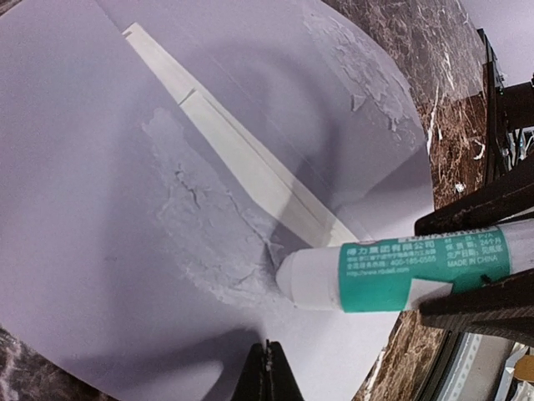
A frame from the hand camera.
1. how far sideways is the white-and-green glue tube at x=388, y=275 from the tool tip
0.033 m right.
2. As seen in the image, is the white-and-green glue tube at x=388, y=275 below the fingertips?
No.
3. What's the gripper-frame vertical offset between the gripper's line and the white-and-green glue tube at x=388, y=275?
0.039 m up.
